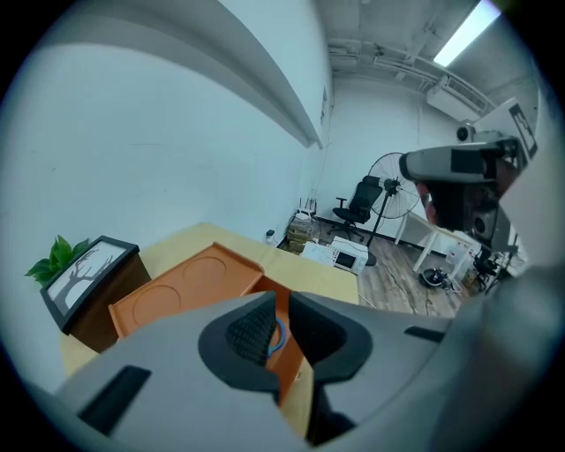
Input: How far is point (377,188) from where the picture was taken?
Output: ~6.7 ft.
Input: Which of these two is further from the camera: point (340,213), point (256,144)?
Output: Point (340,213).
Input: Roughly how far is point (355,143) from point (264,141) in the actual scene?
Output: ~7.8 ft.
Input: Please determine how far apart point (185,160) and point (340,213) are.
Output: ~7.6 ft.
